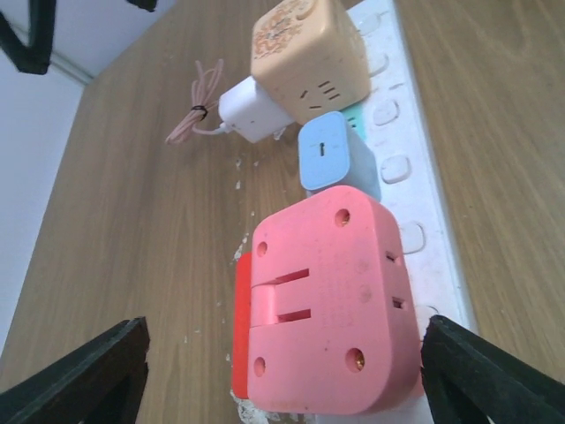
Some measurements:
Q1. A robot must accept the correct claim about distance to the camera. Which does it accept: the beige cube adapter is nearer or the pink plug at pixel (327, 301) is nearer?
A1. the pink plug is nearer

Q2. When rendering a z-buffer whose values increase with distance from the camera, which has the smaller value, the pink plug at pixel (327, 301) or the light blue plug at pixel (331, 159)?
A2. the pink plug

